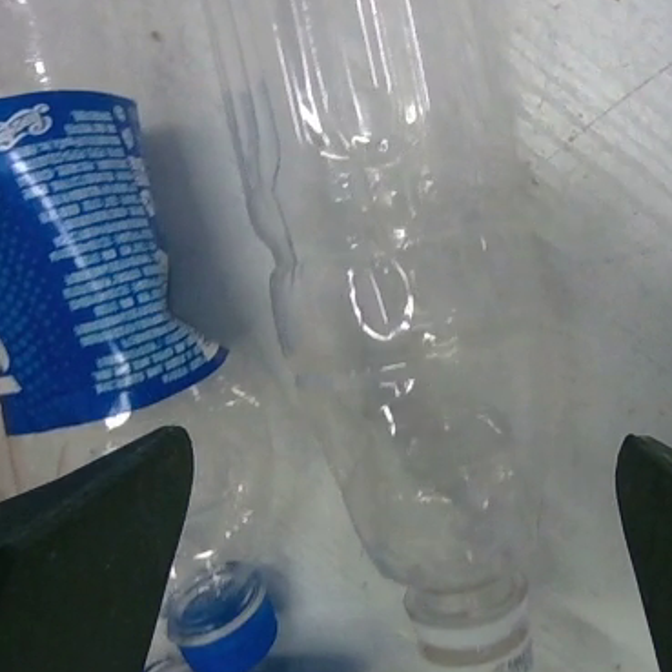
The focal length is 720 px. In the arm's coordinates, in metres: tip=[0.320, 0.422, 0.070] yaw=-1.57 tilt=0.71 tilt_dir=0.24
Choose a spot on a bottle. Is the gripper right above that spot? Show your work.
Bottle: pixel (372, 124)
Where the gripper would land: (450, 384)
Error right in the image ~ -0.023 m
Error up in the image ~ 0.073 m
Image right, in the arm's axes = (cos(yaw), sin(yaw)) = (cos(-1.57), sin(-1.57)) = (0.001, -1.000)
Image up, in the arm's axes = (-sin(yaw), cos(yaw)) = (1.000, 0.001)
Move = error right * image right + error up * image up = -0.023 * (0.001, -1.000) + 0.073 * (1.000, 0.001) = (0.073, 0.023) m
Target = tip + move = (0.320, 0.422) + (0.073, 0.023) = (0.393, 0.445) m
Distance to move = sqrt(0.073**2 + 0.023**2) = 0.077 m
Lined up (within 0.02 m)? 0.077 >= 0.02, so no
